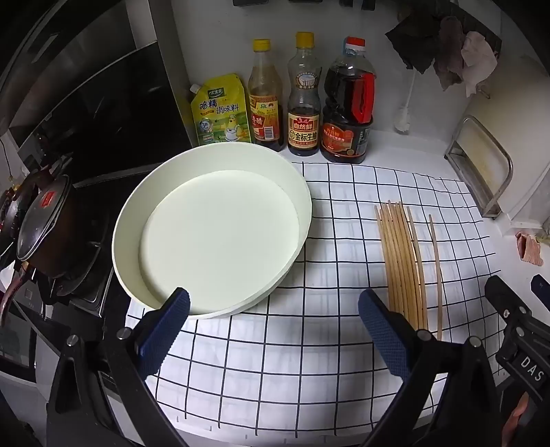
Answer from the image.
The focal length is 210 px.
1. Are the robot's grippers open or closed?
Both of the grippers in view are open.
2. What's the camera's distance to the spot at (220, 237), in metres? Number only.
0.300
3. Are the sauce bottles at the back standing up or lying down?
Standing upright.
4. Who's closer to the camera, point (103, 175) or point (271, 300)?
point (271, 300)
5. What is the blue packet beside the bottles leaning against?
The packet is yellow-green, not blue; it leans against the wall.
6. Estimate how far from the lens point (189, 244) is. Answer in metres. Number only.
0.297
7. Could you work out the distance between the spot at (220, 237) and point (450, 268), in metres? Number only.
0.388
